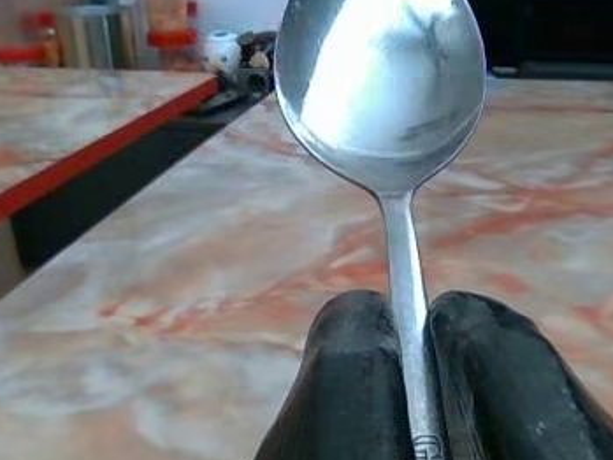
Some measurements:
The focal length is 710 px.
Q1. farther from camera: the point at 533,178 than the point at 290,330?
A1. Yes

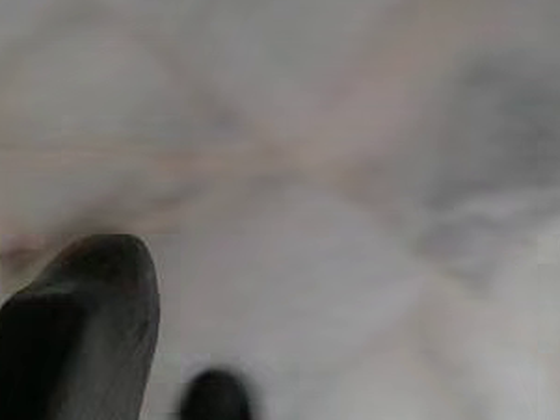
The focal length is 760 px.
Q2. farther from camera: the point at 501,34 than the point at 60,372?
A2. Yes

